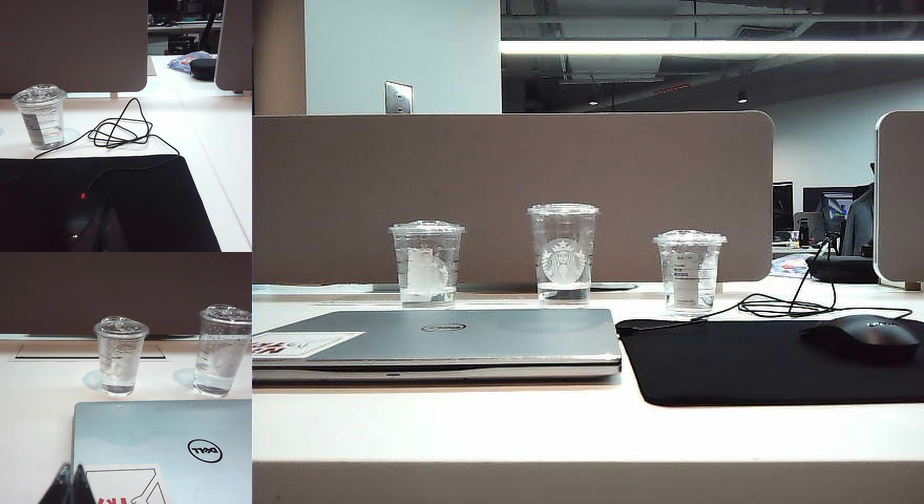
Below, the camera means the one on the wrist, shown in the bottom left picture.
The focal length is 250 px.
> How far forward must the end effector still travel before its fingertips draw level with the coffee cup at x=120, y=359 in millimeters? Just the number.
317
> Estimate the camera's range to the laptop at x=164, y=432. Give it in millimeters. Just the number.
340
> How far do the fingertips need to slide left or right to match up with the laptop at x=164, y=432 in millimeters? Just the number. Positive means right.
99
